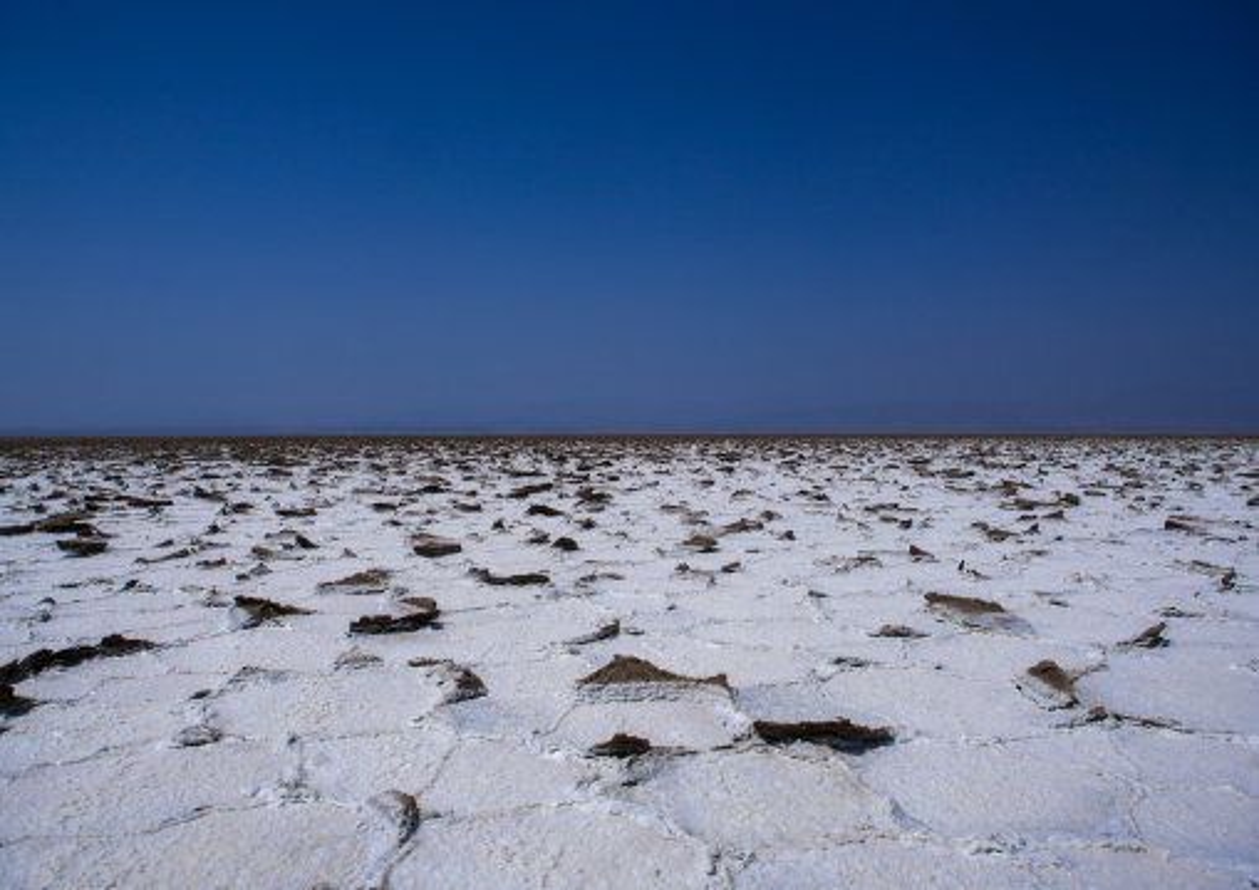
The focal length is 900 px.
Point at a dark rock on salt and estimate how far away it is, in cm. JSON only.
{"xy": [643, 675], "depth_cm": 228.5}
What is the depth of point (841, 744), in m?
1.92
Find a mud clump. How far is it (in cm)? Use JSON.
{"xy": [826, 735], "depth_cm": 194.7}
